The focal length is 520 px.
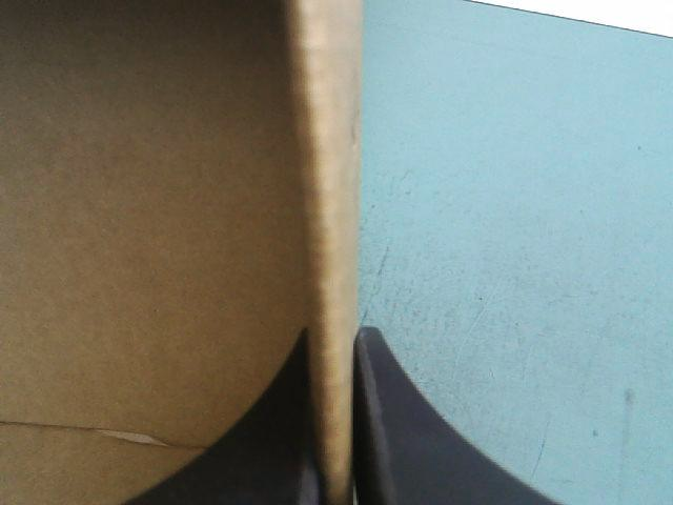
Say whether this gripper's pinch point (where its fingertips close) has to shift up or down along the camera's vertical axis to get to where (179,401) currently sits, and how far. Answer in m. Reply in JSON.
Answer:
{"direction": "down", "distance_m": 0.035}

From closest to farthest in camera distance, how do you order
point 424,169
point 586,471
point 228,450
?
point 228,450 → point 586,471 → point 424,169

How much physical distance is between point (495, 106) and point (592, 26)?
0.14 m

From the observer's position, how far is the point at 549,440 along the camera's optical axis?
1.179 ft

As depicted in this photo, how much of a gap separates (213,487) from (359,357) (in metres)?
0.04

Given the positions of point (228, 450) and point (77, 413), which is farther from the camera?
point (77, 413)

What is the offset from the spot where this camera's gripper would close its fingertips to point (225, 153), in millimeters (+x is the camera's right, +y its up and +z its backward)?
(-39, 58, -55)

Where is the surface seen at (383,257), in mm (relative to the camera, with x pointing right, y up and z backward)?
(39, -23, -413)

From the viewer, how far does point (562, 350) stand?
38.5cm

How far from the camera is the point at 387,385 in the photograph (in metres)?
0.09

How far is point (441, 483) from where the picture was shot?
6.4 centimetres

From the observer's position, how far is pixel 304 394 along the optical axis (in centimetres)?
8.9

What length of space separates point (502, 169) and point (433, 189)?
0.207 ft

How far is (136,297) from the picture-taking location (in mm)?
194

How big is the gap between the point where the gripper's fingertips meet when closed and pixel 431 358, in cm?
27.5

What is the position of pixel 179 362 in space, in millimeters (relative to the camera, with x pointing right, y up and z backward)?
(-59, -51, -198)

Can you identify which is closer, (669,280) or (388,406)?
(388,406)

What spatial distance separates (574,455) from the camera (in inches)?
14.00

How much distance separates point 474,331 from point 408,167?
0.484 feet

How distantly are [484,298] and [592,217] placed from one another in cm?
11.9

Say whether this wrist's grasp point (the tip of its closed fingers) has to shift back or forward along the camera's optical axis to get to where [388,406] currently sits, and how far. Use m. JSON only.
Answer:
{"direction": "back", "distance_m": 0.038}

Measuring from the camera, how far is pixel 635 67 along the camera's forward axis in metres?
0.49

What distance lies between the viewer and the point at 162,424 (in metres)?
0.20

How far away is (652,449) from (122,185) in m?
0.38

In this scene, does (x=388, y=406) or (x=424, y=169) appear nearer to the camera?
(x=388, y=406)

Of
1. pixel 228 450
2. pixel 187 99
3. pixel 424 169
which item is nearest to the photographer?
pixel 228 450

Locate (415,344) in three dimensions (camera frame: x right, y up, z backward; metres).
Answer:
(0.060, -0.086, -0.385)
